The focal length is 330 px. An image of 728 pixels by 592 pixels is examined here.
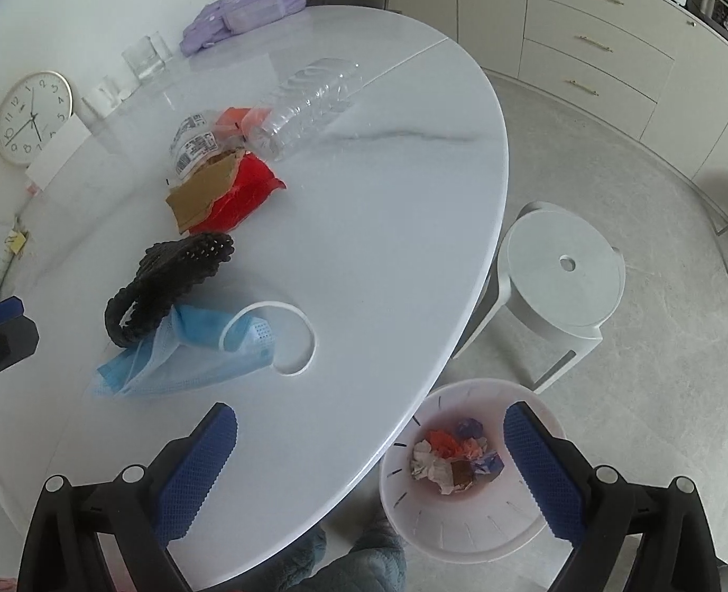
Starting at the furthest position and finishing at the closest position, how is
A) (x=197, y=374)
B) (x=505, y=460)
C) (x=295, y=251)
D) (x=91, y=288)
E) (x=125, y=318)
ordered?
1. (x=505, y=460)
2. (x=91, y=288)
3. (x=295, y=251)
4. (x=197, y=374)
5. (x=125, y=318)

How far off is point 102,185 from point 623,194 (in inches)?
69.80

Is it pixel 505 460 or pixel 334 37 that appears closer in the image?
pixel 334 37

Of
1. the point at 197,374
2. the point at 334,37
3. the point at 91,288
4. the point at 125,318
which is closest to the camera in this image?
the point at 125,318

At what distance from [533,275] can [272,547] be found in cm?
57.3

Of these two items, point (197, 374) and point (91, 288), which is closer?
point (197, 374)

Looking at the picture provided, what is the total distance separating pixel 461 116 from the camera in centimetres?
28.9

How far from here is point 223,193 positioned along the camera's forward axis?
234mm

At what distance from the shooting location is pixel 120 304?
0.533 ft

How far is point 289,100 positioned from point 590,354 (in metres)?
1.06

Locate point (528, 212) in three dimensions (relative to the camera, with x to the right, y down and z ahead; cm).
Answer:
(34.0, -17.7, 60.2)

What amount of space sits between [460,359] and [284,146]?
31.48 inches

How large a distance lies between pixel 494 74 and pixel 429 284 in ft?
6.63

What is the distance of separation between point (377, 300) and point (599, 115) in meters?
1.96

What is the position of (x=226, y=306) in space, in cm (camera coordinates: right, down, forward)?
(-10.4, 0.7, 23.3)

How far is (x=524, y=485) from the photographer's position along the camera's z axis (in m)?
0.41

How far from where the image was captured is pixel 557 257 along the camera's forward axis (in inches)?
21.78

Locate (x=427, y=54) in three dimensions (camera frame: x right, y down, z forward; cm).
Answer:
(8.7, -34.4, 36.2)

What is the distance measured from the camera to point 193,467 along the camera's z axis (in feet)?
0.24

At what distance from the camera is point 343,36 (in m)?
0.43

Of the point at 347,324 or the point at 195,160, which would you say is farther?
the point at 195,160

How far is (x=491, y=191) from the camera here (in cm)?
24.2

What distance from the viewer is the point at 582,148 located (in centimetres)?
122.8
